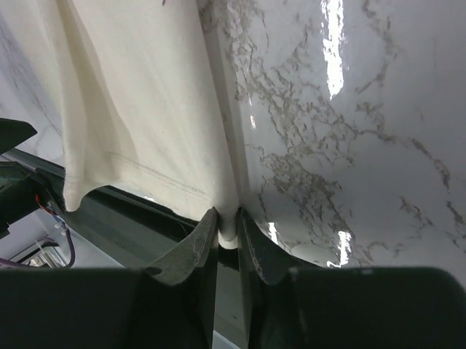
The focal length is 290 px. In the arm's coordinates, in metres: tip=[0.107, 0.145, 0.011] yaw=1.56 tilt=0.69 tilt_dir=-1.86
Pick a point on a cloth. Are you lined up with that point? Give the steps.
Cloth: at (120, 65)
Spot straight below the gripper: (227, 214)
Gap right in the picture ≈ -0.073 m
Gap up in the picture ≈ 0.061 m
Picture right, in the arm's axes = (cos(yaw), sin(yaw)) = (cos(1.56), sin(1.56)) = (0.011, 1.000)
Picture up, in the arm's axes = (-sin(yaw), cos(yaw)) = (-1.000, 0.011)
Move = gap right · picture right + gap up · picture up = -0.073 · (0.011, 1.000) + 0.061 · (-1.000, 0.011) = (-0.062, -0.072) m
Target = tip + move = (0.107, 0.145) + (-0.062, -0.072) = (0.045, 0.073) m
Distance to move = √((-0.062)² + (-0.072)²) = 0.095 m
Lined up (within 0.02 m)? 0.095 ≥ 0.02, so no
